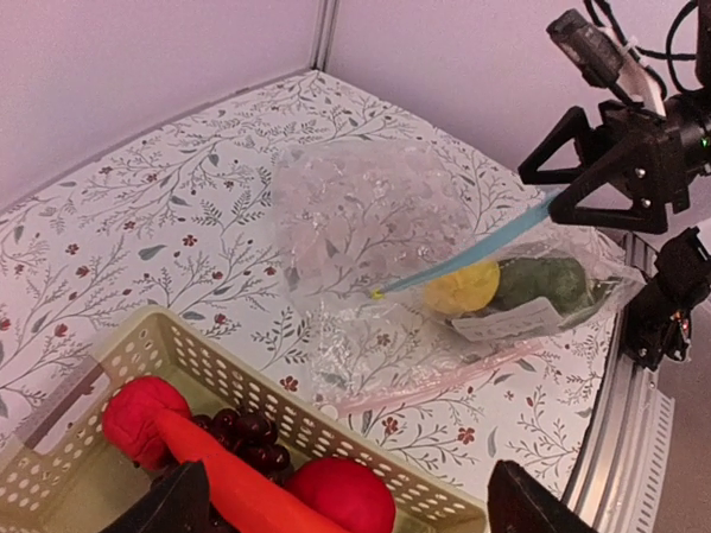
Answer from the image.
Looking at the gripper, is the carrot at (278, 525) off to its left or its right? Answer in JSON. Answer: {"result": "left"}
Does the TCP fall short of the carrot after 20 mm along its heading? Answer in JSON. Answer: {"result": true}
